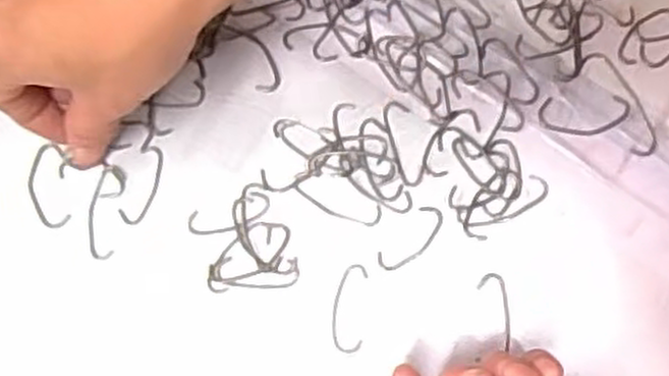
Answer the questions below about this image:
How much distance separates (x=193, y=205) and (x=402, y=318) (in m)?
0.10

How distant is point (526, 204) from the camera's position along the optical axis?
1.123ft

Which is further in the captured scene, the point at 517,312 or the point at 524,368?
the point at 517,312

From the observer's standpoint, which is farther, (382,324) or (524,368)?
(382,324)

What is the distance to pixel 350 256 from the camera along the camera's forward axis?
1.113ft

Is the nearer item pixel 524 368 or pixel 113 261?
pixel 524 368

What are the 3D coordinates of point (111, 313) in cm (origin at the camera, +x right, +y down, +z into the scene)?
(-9.4, 5.3, 33.6)

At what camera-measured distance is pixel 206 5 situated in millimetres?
253

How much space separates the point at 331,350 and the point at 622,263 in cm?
12.7

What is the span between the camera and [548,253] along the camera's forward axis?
0.34 metres

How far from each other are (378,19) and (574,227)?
0.407 ft

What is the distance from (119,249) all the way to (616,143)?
0.714 feet

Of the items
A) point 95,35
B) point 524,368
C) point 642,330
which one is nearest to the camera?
point 95,35

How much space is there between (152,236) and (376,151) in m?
0.10

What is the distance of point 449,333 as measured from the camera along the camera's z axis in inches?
13.06

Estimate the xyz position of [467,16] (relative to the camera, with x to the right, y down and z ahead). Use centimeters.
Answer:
(5.9, -7.6, 35.9)

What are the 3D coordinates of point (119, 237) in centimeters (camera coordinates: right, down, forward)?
(-9.2, 2.1, 34.0)

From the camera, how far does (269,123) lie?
0.35 metres

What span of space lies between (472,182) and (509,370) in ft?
0.29

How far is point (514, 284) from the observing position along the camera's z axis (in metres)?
0.34

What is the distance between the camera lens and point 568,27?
14.12 inches

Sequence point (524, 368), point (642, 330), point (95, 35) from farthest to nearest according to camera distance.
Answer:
point (642, 330), point (524, 368), point (95, 35)

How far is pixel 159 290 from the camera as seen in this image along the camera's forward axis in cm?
33.6
